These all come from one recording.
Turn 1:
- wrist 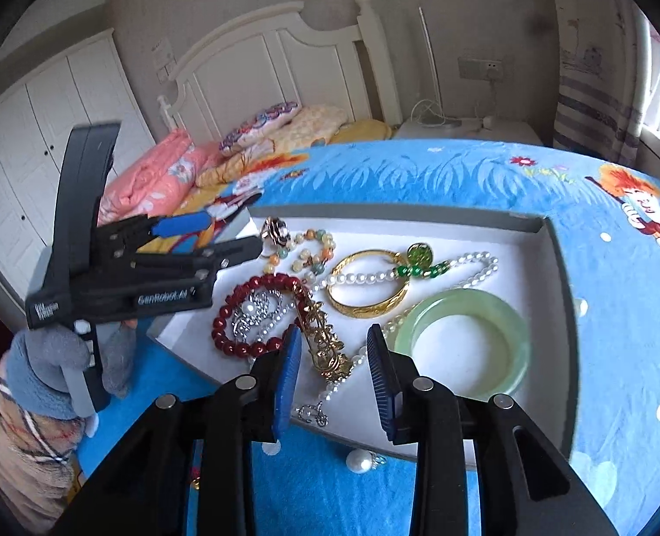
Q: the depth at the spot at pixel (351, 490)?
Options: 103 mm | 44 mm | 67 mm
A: 103 mm
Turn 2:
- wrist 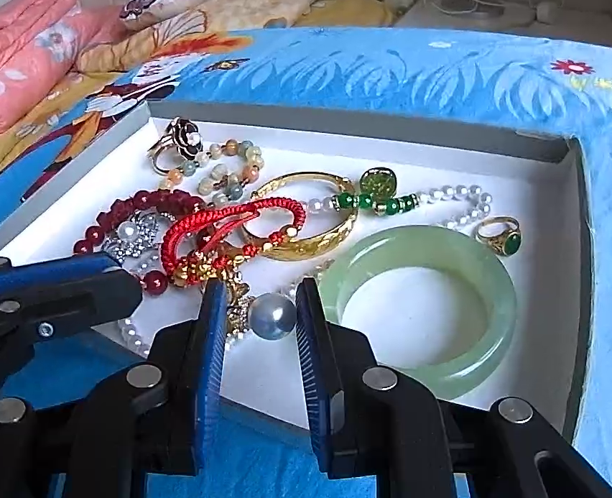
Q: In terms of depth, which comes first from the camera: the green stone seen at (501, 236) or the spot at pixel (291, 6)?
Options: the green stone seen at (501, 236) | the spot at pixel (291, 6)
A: the green stone seen at (501, 236)
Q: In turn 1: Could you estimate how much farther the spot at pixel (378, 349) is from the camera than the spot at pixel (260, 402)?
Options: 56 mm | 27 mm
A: 27 mm
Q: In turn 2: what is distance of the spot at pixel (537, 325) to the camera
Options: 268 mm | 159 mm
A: 159 mm
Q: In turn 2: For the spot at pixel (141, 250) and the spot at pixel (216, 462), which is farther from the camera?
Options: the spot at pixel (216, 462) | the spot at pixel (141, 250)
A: the spot at pixel (141, 250)
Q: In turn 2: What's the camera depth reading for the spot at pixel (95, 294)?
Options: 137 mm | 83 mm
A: 137 mm
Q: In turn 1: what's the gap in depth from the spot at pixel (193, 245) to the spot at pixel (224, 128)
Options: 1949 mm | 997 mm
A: 997 mm
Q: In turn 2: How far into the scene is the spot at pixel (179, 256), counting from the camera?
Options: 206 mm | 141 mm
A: 206 mm
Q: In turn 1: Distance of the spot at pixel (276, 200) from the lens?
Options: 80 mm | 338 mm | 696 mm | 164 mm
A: 338 mm
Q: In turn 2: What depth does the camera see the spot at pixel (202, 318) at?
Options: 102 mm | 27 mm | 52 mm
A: 102 mm
